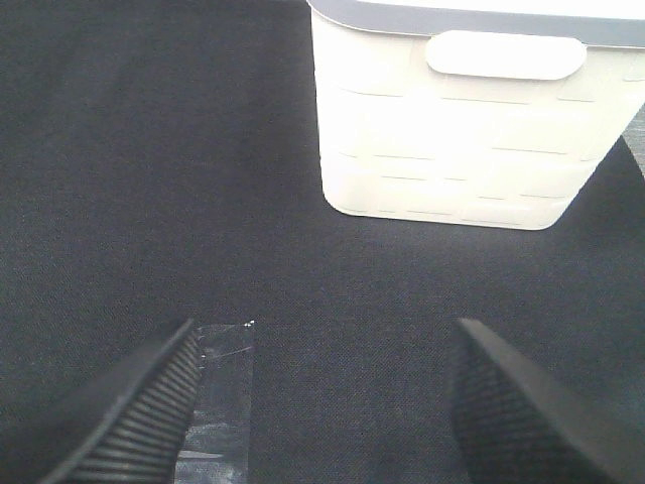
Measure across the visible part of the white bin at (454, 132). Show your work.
Actual span ≈ 20.1 cm
Opposite edges: (317, 114), (635, 114)
Span in the image = 635 - 317 = 318 px
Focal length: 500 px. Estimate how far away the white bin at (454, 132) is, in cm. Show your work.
Depth = focal length · actual span / span in the image = 500 · 20.1 / 318 = 31.6 cm
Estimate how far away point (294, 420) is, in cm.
34.3
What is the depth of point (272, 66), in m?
0.587
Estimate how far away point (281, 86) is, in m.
0.566
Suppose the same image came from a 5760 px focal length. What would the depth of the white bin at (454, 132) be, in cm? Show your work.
Depth = focal length · actual span / span in the image = 5760 · 20.1 / 318 = 364.1 cm
